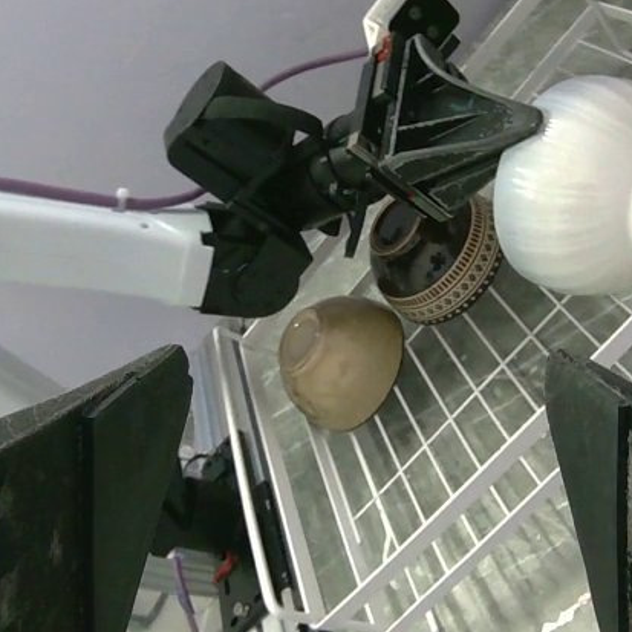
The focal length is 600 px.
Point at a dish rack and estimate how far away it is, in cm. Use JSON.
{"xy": [394, 507], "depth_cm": 46.4}
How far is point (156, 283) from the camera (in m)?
0.392
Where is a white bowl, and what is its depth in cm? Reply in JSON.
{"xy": [603, 196], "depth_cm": 27.7}
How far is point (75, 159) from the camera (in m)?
0.631
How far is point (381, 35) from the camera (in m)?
0.377
